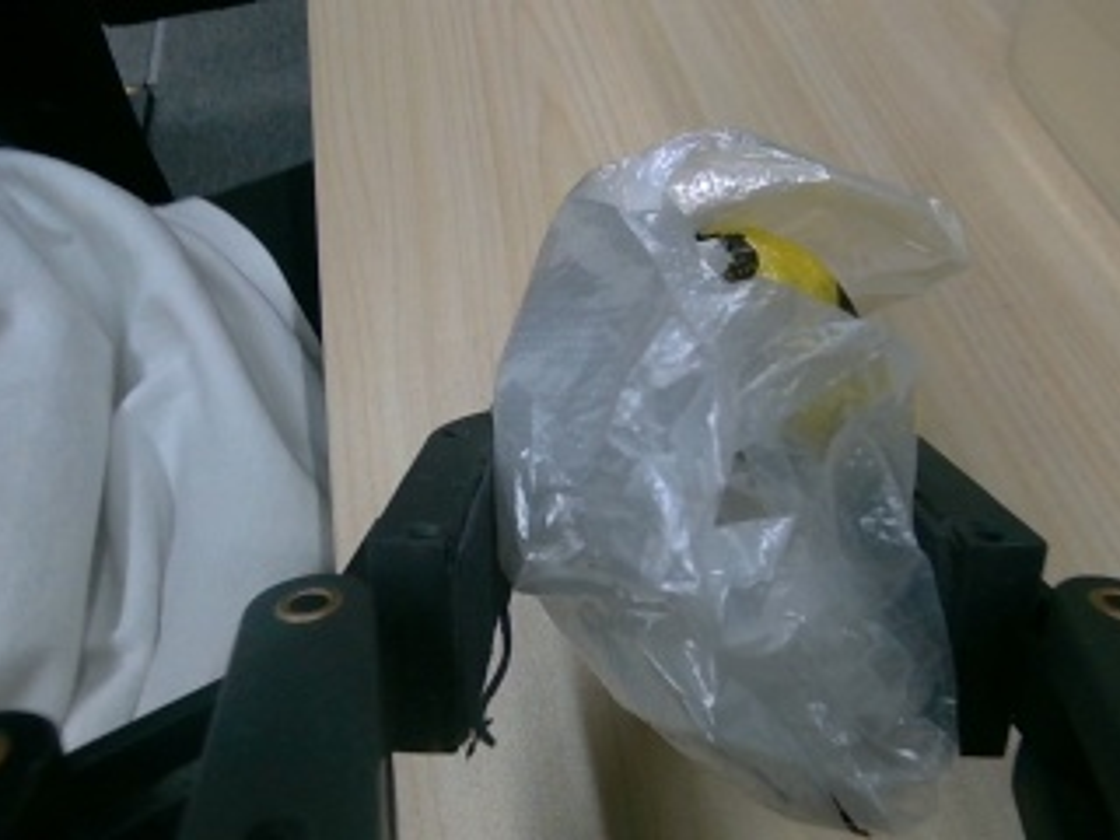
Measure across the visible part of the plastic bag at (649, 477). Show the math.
Actual size ≈ 4.4 cm
Edge pixels: (497, 475), (910, 481)
Size in pixels = sqrt((910 - 497)^2 + (481 - 475)^2) = 413 px
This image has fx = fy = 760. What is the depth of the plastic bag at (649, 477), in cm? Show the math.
Depth = focal length * actual size / size in pixels = 760 * 4.4 / 413 = 8.1 cm
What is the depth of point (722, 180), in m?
0.089
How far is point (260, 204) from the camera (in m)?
0.311
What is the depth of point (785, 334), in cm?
7.8
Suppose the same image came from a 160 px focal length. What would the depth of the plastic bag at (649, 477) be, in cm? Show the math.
Depth = focal length * actual size / size in pixels = 160 * 4.4 / 413 = 1.7 cm
